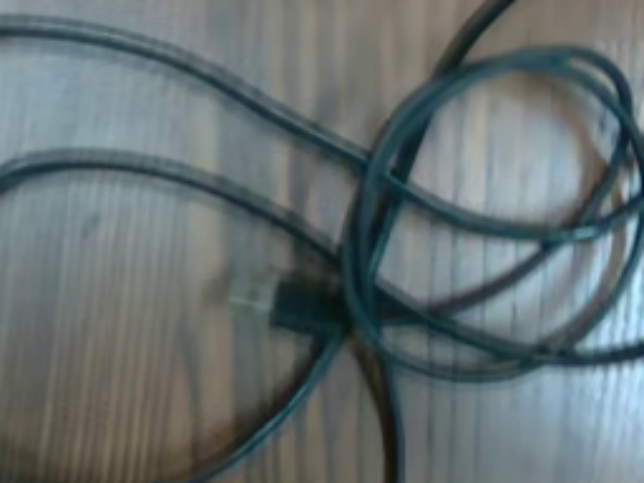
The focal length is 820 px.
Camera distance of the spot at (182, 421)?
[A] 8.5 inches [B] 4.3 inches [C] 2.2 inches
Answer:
A
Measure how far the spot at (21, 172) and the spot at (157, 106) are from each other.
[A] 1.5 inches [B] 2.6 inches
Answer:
A
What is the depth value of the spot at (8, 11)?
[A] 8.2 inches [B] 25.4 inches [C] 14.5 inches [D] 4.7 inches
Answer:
A
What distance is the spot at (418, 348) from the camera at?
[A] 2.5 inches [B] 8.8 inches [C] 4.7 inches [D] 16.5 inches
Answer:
B
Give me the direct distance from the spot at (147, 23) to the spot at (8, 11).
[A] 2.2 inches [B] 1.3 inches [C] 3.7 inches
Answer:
B
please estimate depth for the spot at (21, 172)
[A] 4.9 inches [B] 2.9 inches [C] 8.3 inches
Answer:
C
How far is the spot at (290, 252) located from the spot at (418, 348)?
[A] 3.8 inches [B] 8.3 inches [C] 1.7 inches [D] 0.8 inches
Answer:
C
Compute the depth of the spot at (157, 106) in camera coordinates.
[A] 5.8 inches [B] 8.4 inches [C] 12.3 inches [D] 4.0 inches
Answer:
B
